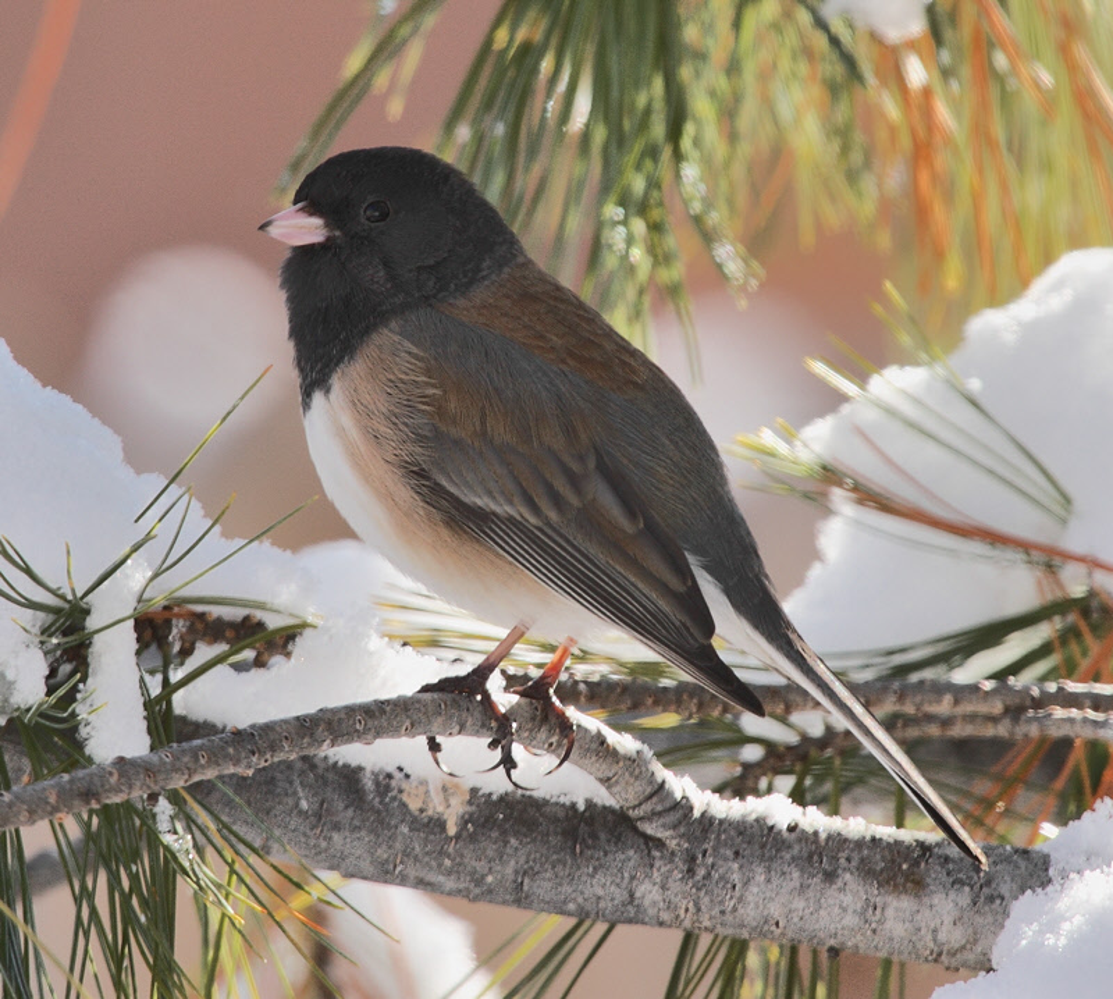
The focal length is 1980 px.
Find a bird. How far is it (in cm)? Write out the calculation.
Pixel: (526, 447)
Opposite edges: (292, 208), (982, 864)
Span in the image = sqrt((982 - 292)^2 + (864 - 208)^2) = 952 px
Actual span ≈ 14.0 cm
Depth = focal length * actual span / span in the image = 1980 * 14.0 / 952 = 29.1 cm
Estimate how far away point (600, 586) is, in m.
0.281
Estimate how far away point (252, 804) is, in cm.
23.7
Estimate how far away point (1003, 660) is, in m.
0.306
